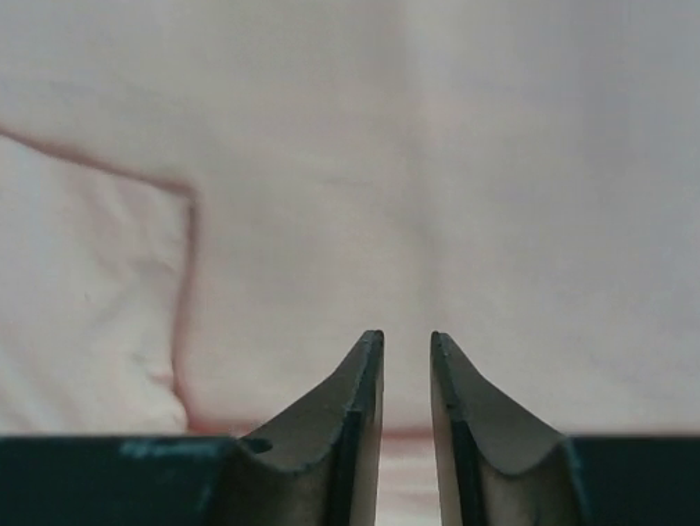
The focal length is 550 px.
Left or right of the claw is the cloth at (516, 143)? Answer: Right for the cloth at (516, 143).
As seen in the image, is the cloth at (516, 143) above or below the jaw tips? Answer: The cloth at (516, 143) appears above the jaw tips in the image.
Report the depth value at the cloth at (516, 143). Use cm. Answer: 20.6 centimetres from the camera.
